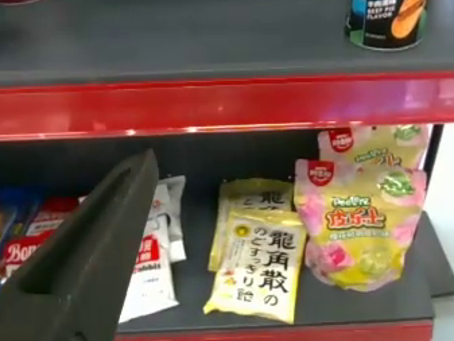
[request] Edge to edge, how wide is the yellow packet at (255, 290)?
[reply] 11.9 centimetres
[request] What depth does the camera see the yellow packet at (255, 290) at?
[reply] 66.0 centimetres
